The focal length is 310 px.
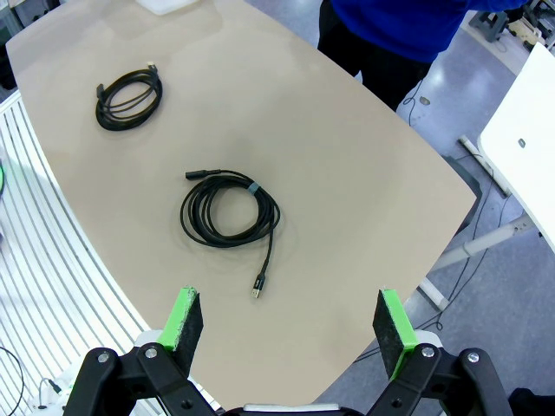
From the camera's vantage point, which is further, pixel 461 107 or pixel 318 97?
pixel 461 107

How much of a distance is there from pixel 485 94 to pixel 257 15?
89.46 inches

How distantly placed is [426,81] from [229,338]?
221.3 cm

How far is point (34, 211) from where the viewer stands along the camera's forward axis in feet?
1.895

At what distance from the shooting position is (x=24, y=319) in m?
0.492

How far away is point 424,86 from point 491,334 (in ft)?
5.484

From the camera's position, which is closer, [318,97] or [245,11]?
[318,97]

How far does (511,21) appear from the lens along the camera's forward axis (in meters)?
2.195

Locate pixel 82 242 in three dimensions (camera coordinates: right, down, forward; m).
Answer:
(-0.403, 0.058, 0.562)

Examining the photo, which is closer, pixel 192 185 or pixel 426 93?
pixel 192 185

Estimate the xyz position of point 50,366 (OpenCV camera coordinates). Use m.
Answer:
(-0.468, 0.314, 0.469)

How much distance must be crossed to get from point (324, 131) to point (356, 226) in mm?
187

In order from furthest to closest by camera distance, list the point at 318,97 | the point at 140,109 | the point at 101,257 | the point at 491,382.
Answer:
1. the point at 318,97
2. the point at 140,109
3. the point at 101,257
4. the point at 491,382

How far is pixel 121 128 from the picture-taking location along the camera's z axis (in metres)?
0.503

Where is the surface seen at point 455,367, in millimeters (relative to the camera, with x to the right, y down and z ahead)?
(58, 50, 82)

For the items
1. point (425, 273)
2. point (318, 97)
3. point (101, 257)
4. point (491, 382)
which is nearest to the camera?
point (491, 382)

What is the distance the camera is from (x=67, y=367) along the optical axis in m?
0.475

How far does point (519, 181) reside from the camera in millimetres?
608

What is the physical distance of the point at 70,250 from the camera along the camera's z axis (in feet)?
1.830

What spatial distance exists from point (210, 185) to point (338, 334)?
0.300 meters

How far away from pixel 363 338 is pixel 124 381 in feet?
1.376

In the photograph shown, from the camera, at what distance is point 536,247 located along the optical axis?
1.575 metres

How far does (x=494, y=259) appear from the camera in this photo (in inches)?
59.21
